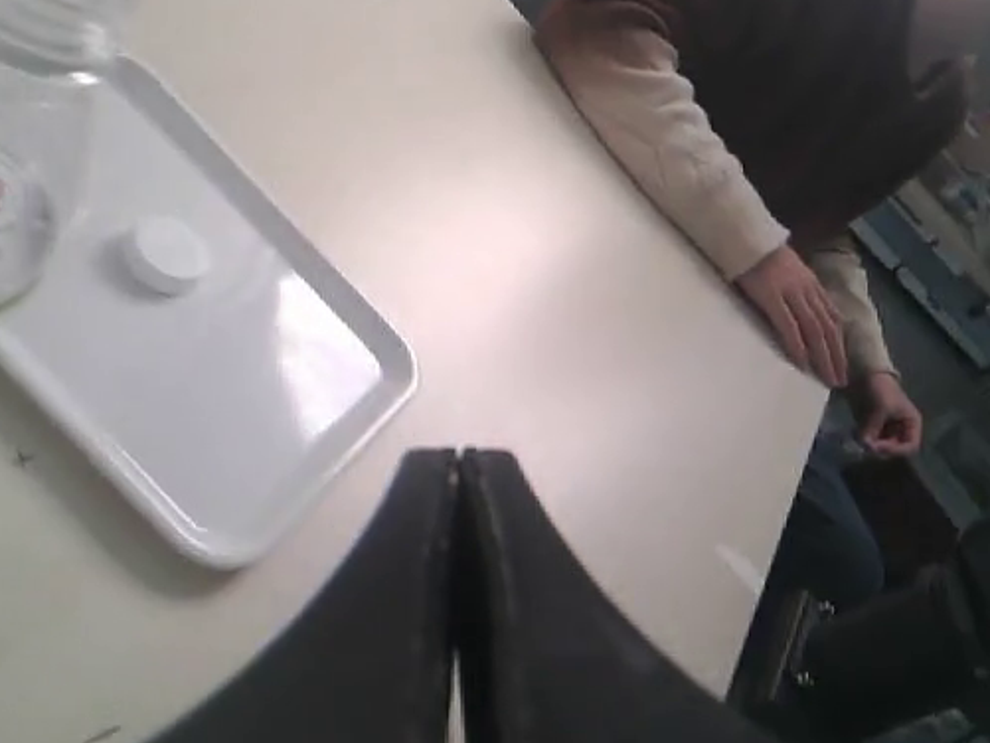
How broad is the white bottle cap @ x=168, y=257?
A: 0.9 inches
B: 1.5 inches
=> B: 1.5 inches
